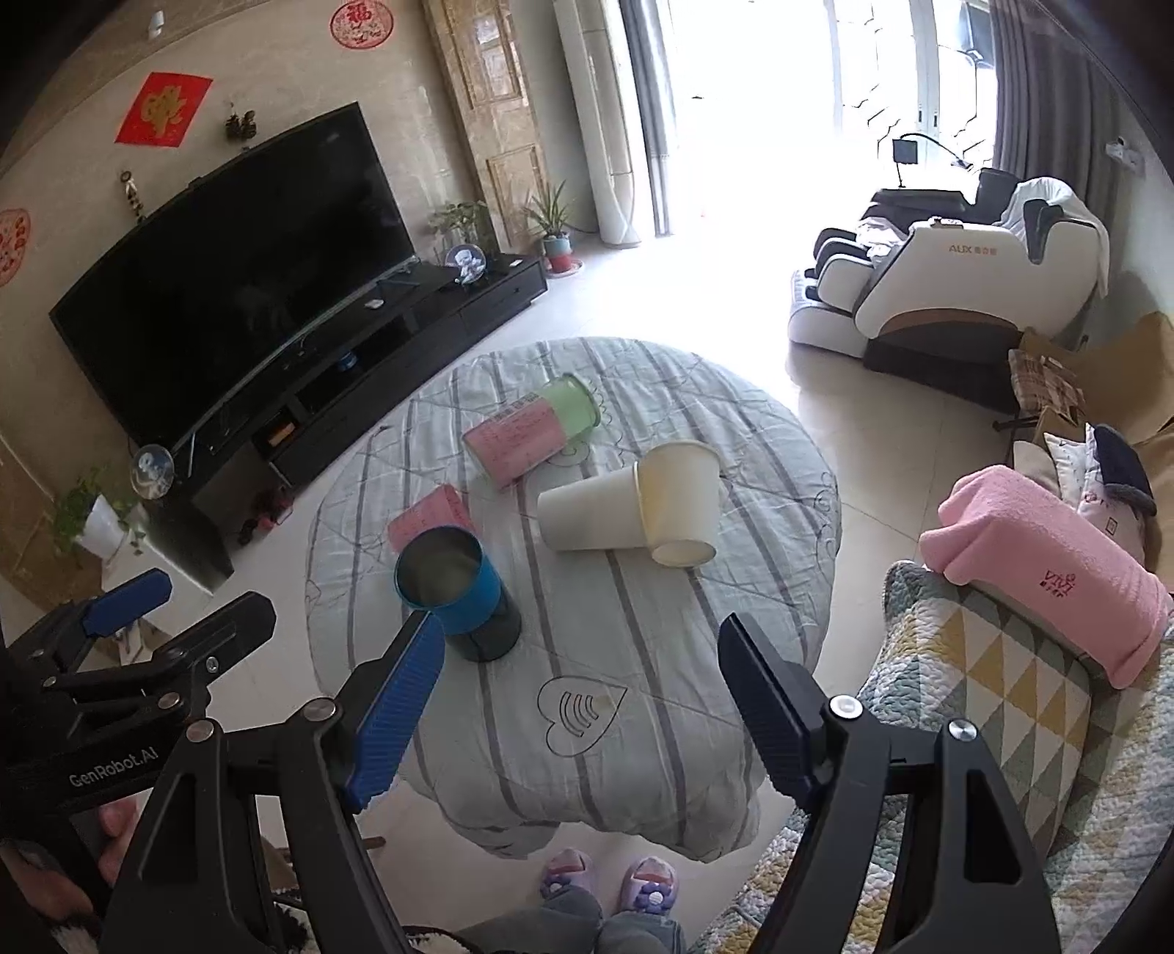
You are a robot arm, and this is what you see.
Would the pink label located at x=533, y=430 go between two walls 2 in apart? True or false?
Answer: false
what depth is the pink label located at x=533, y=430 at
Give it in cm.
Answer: 42.6 cm
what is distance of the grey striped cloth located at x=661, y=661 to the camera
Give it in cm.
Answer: 32.3 cm
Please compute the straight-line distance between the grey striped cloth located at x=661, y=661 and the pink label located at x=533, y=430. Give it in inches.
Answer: 9.4 in
